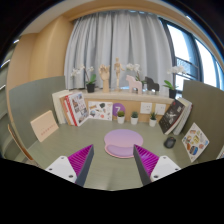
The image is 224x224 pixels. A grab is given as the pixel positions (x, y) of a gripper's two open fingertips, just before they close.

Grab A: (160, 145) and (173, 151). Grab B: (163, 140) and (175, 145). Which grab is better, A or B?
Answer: B

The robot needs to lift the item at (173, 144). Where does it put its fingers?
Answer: [[163, 140], [175, 146]]

